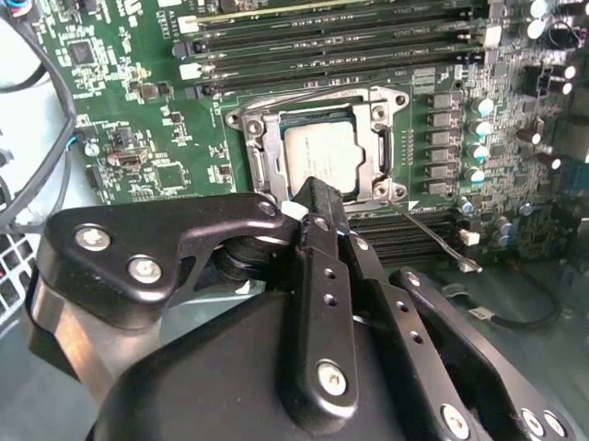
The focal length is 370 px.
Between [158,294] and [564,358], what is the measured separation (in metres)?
0.21

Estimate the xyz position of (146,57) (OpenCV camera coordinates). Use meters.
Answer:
(-0.080, -0.088, 0.197)

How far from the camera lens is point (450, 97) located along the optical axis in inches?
7.84

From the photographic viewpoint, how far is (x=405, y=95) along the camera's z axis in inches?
8.02

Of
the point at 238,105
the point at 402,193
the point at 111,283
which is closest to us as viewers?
the point at 111,283

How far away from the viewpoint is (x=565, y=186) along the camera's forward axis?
228 mm

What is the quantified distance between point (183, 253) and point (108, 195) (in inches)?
6.96

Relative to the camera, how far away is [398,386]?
74 mm

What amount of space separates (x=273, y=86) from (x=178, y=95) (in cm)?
5.5

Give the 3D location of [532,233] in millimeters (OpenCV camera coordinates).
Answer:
(163, 10, 245)

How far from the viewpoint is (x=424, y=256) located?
253mm

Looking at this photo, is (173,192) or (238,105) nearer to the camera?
(238,105)

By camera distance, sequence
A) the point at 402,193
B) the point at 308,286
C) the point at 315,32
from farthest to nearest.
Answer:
the point at 402,193, the point at 315,32, the point at 308,286

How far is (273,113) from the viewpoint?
205mm

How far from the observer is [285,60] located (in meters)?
0.20

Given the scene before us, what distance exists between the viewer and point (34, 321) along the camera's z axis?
0.07 metres

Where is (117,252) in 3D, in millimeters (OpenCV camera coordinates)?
(-34, 6, 69)

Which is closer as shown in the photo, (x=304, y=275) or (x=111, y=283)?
(x=111, y=283)

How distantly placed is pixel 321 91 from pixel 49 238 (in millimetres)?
168

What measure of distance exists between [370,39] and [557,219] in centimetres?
17.1

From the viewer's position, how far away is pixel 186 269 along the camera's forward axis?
94 millimetres

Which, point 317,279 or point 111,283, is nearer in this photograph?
point 111,283

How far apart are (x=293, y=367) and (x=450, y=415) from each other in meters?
0.03
